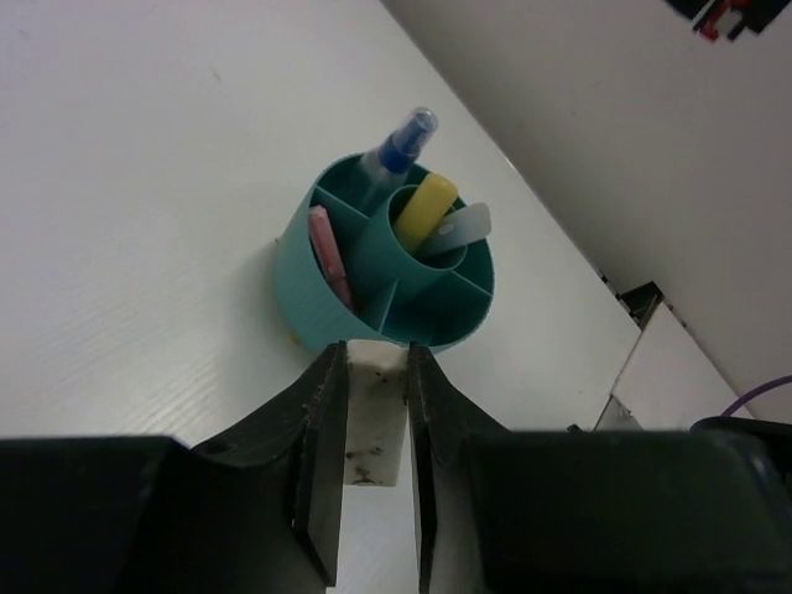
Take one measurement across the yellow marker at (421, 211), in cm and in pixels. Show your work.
Physical size ≈ 2.3 cm
Edges: (408, 203), (437, 222)
Size in the image = sqrt((437 - 408)^2 + (222 - 203)^2) = 35 px
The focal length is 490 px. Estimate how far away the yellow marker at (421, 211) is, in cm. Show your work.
Distance from the camera = focal length * physical size / size in the image = 490 * 2.3 / 35 = 32.2 cm
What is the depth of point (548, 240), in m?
0.573
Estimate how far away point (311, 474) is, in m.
0.087
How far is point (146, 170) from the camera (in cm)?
35.4
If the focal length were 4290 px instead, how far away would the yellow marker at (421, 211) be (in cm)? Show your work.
Distance from the camera = focal length * physical size / size in the image = 4290 * 2.3 / 35 = 281.9 cm
